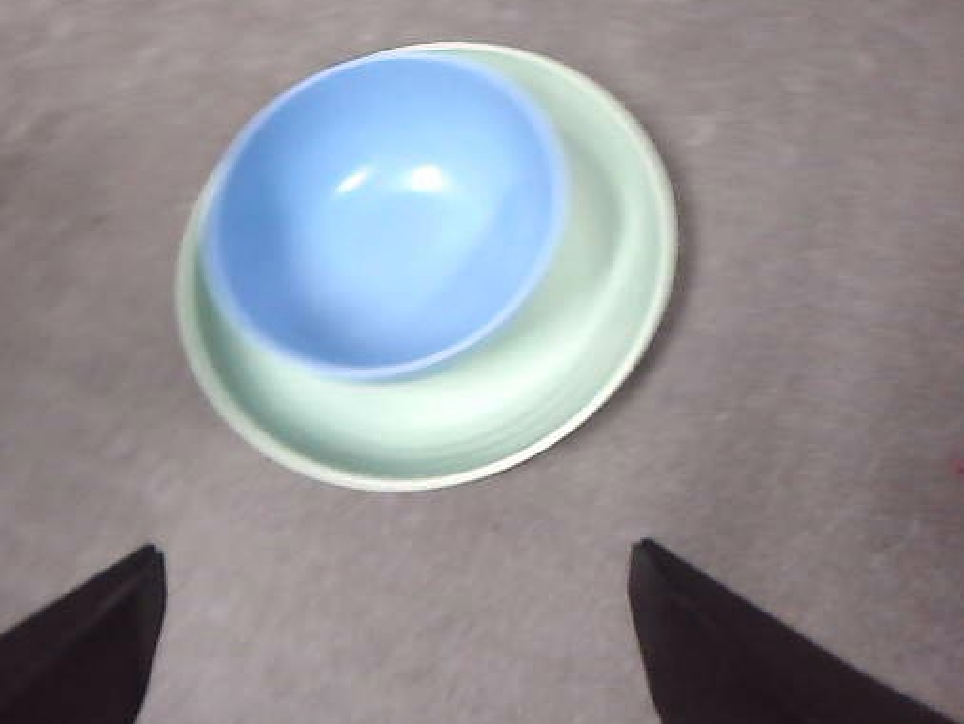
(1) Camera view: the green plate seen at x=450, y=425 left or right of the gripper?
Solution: Right, as far as I can tell.
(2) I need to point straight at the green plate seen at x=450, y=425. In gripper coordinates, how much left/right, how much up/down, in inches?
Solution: Move 0.8 inches to the right and 2.9 inches down.
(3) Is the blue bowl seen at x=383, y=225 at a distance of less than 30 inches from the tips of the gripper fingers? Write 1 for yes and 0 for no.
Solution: 1
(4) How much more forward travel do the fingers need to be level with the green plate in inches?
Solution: 8.1 inches along the approach axis.
